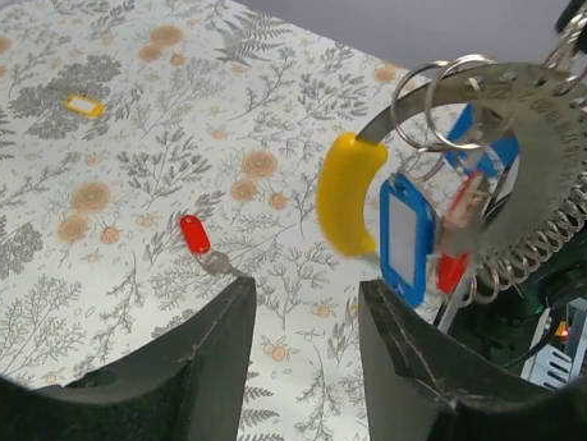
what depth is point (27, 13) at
0.71 m.
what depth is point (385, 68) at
0.66 m.
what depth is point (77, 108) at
0.60 m.
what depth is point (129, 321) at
0.45 m.
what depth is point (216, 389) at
0.09 m.
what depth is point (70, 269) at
0.48 m.
